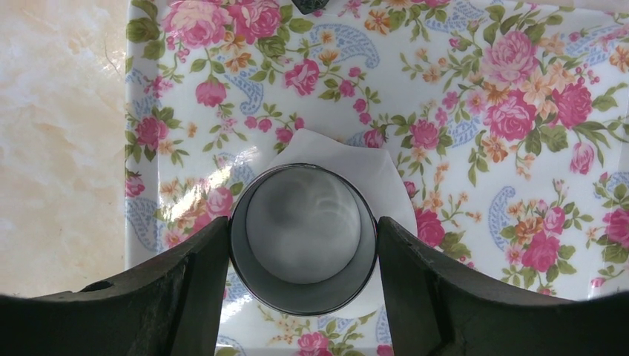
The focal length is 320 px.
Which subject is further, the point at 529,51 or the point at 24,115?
the point at 529,51

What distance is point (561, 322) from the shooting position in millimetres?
43

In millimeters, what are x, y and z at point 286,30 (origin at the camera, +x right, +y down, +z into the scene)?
(-15, -81, 173)

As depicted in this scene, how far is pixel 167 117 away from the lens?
17.2 centimetres

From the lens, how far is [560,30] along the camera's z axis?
18.8cm

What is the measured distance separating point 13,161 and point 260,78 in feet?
0.454

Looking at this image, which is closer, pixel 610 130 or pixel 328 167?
pixel 328 167

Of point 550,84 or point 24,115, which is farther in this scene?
point 550,84

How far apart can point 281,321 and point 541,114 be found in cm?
20.0

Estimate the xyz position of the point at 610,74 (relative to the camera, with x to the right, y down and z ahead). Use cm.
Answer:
(18.0, -6.5, 19.4)

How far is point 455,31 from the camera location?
0.598 feet

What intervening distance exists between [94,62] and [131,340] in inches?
6.38

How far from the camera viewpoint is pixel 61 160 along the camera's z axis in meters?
0.171

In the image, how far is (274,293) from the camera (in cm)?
15.4

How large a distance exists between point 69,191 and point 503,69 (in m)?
0.255

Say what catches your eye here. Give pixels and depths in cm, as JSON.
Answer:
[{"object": "floral mat", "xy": [482, 89], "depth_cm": 18.7}, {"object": "round metal cutter", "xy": [303, 297], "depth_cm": 15.7}, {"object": "flattened dough", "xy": [334, 159], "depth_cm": 17.7}]

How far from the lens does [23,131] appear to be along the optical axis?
0.168 meters

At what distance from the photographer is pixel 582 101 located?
19.3cm
